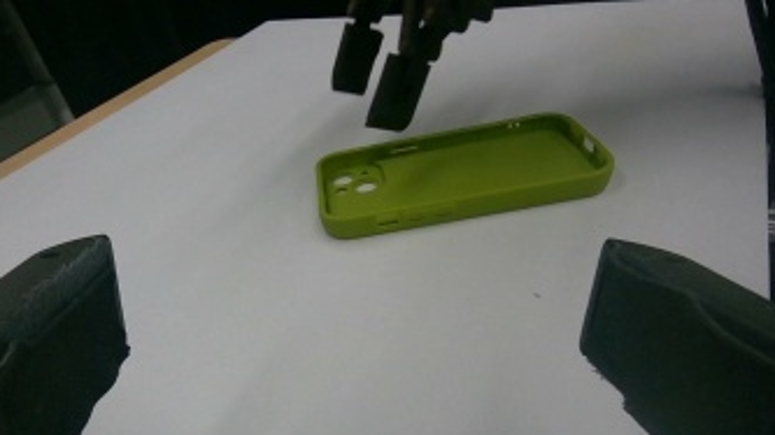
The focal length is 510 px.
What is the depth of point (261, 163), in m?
0.354
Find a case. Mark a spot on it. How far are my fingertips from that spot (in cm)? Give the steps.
Where the fingertips would meet: pixel (363, 288), depth ≈ 11.2 cm
Case: pixel (527, 161), depth ≈ 28.9 cm
Forward = object depth − fingertip depth = 28.9 − 11.2 = 17.7 cm
Right of the fingertips ≈ 11.0 cm
Down from the fingertips ≈ -7.0 cm
Total distance = √(forward² + right² + down²) = √(17.7² + 11.0² + (-7.0)²) = 22.0 cm
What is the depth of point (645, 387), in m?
0.080
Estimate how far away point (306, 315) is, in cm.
23.2
